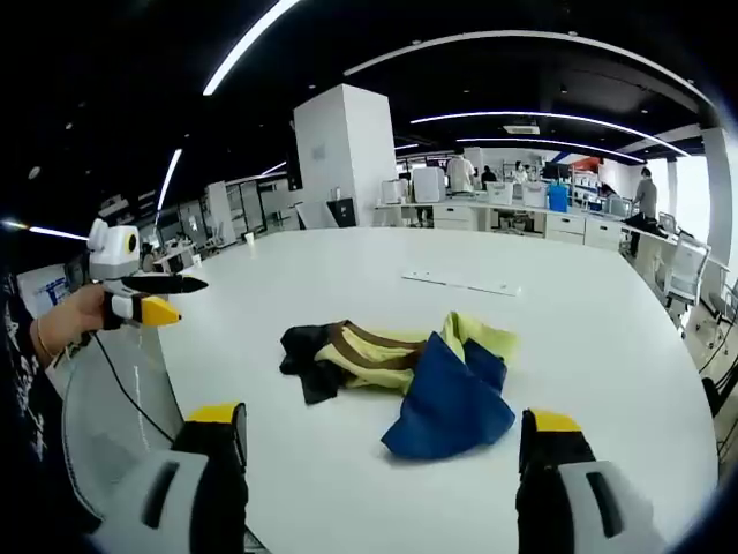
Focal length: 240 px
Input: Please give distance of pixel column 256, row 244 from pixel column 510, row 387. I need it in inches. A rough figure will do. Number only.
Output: 67
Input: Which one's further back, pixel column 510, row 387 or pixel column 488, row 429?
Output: pixel column 510, row 387
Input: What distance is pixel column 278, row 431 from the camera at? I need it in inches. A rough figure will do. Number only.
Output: 9
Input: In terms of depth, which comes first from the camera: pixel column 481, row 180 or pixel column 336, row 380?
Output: pixel column 336, row 380
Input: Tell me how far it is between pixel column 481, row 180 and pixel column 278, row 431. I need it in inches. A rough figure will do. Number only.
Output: 256
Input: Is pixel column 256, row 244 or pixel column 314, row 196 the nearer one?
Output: pixel column 256, row 244
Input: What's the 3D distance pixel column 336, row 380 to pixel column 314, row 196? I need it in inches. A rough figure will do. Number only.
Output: 127
